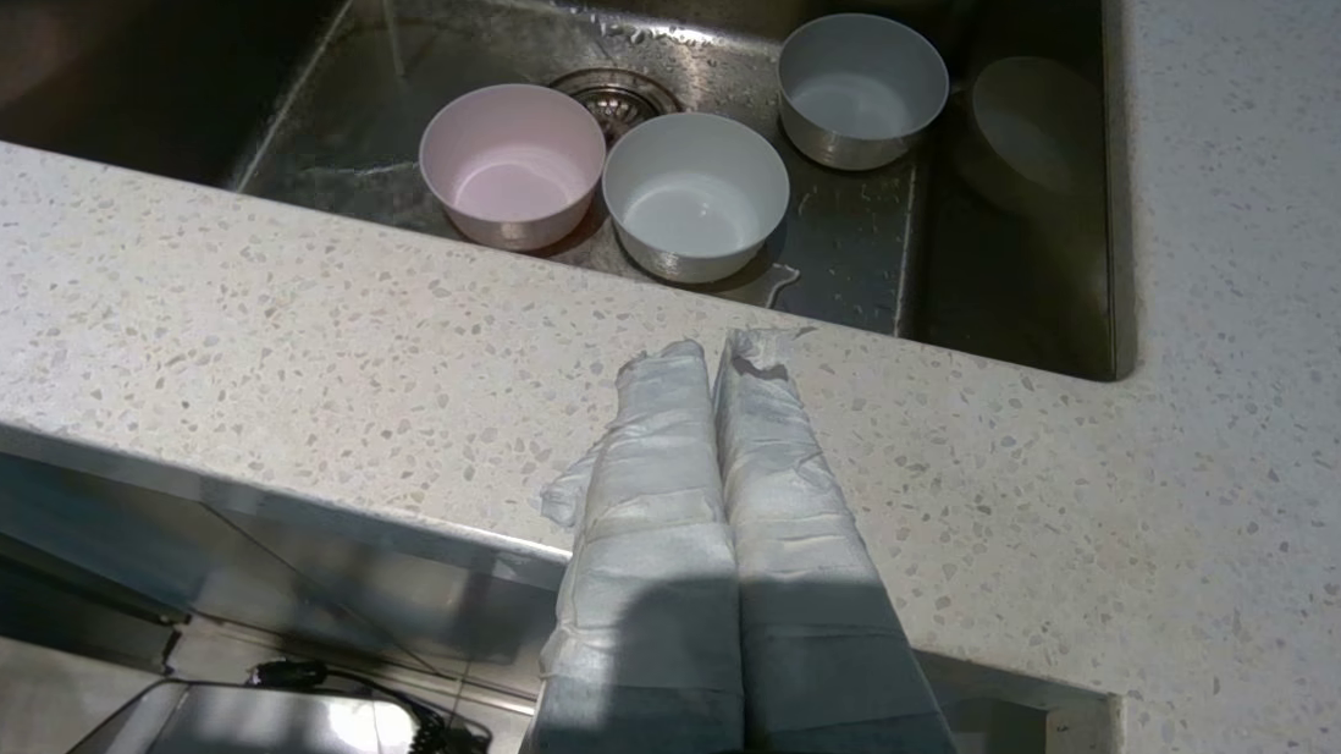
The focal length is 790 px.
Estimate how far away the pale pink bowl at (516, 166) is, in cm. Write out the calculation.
Physical size ≈ 12.2 cm
Edges: (422, 142), (595, 186)
Size in pixels = √((595 − 422)² + (186 − 142)²) = 179 px
Depth = focal length × physical size / size in pixels = 790 × 12.2 / 179 = 53.8 cm
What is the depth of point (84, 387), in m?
0.25
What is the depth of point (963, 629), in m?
0.22
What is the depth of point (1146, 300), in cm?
27.1
